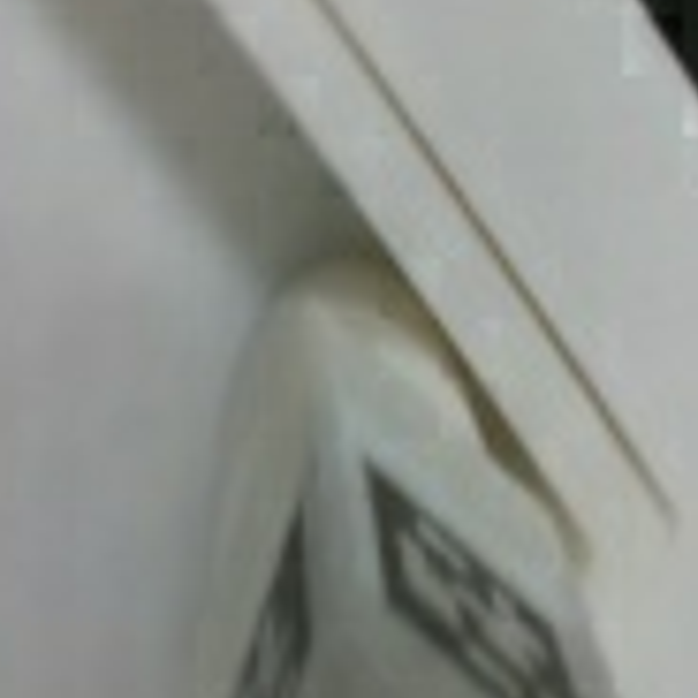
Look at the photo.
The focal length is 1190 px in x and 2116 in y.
If I drew a straight line from the surface at (56,49) to the surface at (322,170), how long would it be?
A: 7.1 cm
B: 1.6 cm
C: 15.2 cm
D: 3.3 cm
Answer: D
If I drew a straight line from the surface at (618,34) to the surface at (3,269), how long would it be?
A: 7.7 cm
B: 11.6 cm
C: 17.5 cm
Answer: A
If I drew a straight line from the surface at (625,443) to the surface at (140,147), how long would it be?
A: 3.5 cm
B: 1.9 cm
C: 6.3 cm
D: 11.4 cm
Answer: C
